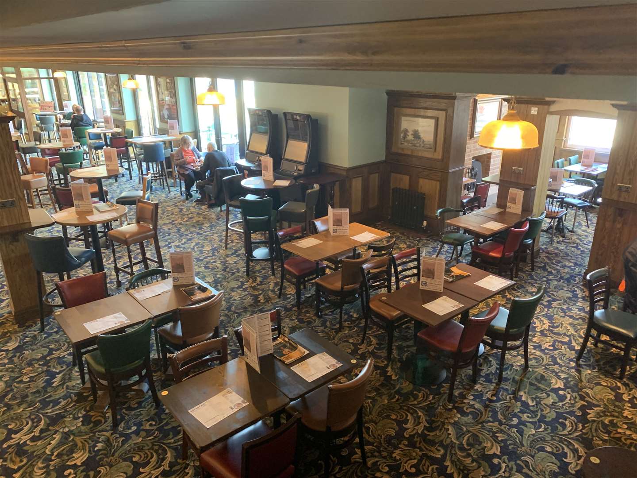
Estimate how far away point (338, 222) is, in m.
5.555
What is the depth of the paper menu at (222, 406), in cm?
291.8
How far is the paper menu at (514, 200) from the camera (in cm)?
641.4
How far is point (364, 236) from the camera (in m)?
5.508
